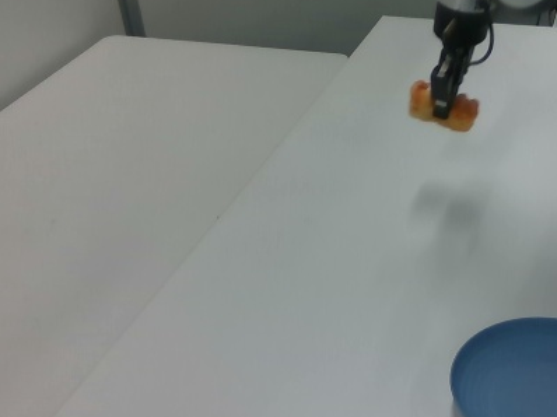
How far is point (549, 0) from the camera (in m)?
0.968
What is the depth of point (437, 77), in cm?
116.2
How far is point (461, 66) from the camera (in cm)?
118.6
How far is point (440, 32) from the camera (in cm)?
115.4
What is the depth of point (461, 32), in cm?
113.6
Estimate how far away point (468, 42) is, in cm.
114.7
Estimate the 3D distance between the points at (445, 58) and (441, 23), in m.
0.048
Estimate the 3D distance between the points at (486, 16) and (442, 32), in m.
0.061
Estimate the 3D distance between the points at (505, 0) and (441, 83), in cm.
20.3
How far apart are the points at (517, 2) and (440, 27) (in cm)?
18.8
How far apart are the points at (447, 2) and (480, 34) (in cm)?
6.9
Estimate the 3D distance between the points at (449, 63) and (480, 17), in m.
0.075
